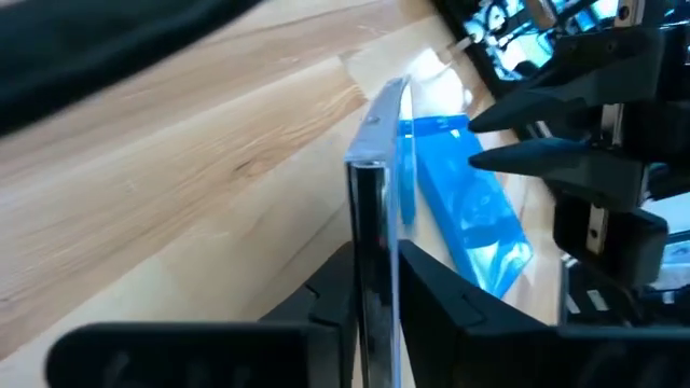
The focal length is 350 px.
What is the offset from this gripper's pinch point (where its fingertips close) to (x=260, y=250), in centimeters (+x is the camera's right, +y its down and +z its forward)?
(-5.5, 0.8, 7.0)

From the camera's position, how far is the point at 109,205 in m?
0.139

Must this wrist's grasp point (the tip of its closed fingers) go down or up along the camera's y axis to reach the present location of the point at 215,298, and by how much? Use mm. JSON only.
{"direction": "down", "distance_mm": 26}

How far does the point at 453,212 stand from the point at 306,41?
187mm

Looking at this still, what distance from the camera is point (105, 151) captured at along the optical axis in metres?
0.145

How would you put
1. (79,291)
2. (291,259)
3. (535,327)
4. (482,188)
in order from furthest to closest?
(482,188), (291,259), (79,291), (535,327)

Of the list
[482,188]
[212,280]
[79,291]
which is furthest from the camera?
[482,188]

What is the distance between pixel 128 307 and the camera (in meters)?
0.132

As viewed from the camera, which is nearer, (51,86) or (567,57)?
(51,86)

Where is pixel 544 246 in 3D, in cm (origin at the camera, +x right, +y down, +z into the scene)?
(27.1, 6.7, 47.7)

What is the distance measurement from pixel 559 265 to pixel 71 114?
1.816ft

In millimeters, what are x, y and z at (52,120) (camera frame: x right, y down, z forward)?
(-116, -31, 136)

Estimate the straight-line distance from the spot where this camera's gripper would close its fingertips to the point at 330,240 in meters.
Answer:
0.107

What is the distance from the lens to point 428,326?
0.236ft

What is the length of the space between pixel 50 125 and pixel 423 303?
15.4 cm

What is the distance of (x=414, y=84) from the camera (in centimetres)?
37.1

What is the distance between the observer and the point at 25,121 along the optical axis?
0.426ft

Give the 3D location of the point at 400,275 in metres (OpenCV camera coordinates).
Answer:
(0.014, 0.020, 0.090)

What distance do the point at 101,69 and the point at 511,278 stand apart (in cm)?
35.5

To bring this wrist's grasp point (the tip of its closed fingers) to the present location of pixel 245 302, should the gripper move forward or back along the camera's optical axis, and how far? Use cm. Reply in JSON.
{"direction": "forward", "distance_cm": 5.5}

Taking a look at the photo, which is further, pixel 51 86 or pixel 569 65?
pixel 569 65

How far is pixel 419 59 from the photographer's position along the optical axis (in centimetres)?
40.3

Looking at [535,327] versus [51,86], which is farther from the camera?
[51,86]

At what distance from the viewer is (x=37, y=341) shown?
11.2cm

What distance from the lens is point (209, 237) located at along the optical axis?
16.3 centimetres

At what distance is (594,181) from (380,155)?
166 mm

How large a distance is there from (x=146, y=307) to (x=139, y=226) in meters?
0.033
